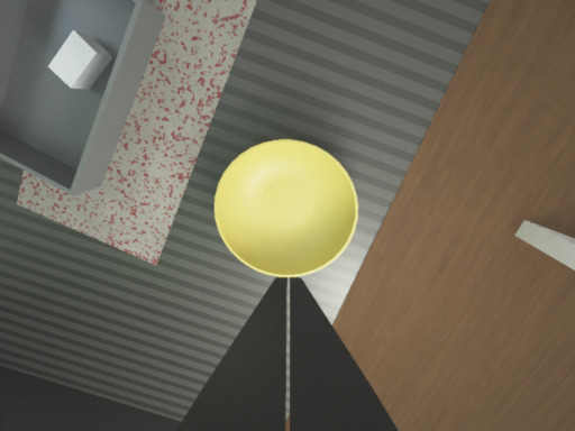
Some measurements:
1. Tell me whether the block located at x=80, y=61 is closer to the camera than point x=60, y=333. Write 1 for yes and 0 for no.
1
2. Please estimate how far the bin located at x=62, y=112 lies from the block located at x=80, y=61.
I'd say 0.089 meters.
3. How distant is the bowl located at x=285, y=208 from point x=6, y=62?
Best guess: 0.399 meters.
4. the depth at the bowl located at x=285, y=208?
0.446 meters or so.
5. What's the distance to the bin located at x=62, y=112 from the camera position?
I'd say 0.421 meters.
6. Which is farther from the spot the photo was taken from, point x=265, y=162 or point x=473, y=391?
I'd go with point x=473, y=391.
7. What distance is point x=103, y=121 from the camera at?
About 0.376 meters.
8. More than 0.2 meters between the camera and point x=6, y=62? Write 1 for yes and 0 for no.
1
